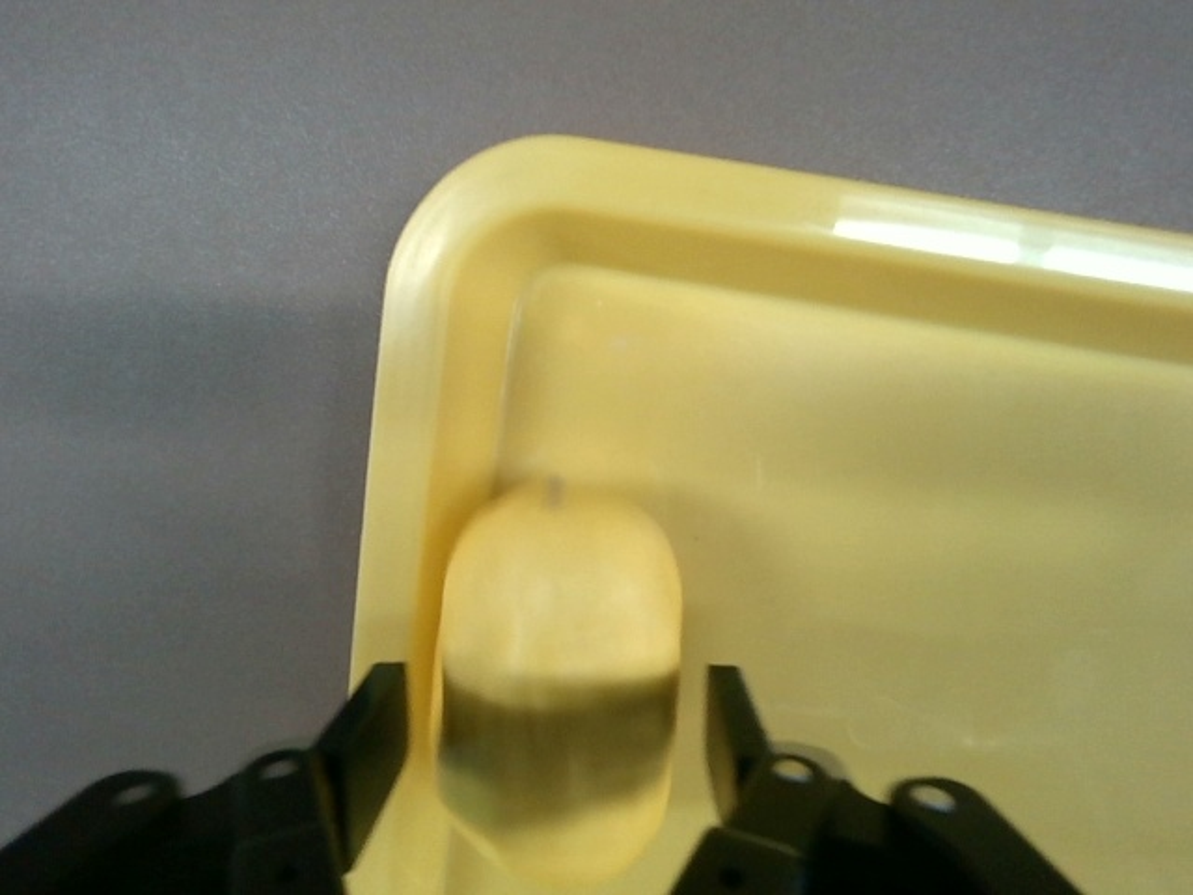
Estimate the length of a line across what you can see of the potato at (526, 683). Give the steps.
Actual span ~ 5.6 cm
Opposite edges: (435, 675), (678, 698)
Apparent span = sqrt((678 - 435)**2 + (698 - 675)**2) = 244 px
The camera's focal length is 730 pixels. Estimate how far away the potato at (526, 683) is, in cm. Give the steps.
Depth = focal length * actual span / apparent span = 730 * 5.6 / 244 = 16.8 cm
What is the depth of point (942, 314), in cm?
17.9
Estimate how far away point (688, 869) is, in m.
0.085
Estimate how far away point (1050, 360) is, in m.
0.183
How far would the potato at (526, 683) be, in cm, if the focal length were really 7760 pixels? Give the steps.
Depth = focal length * actual span / apparent span = 7760 * 5.6 / 244 = 178.1 cm
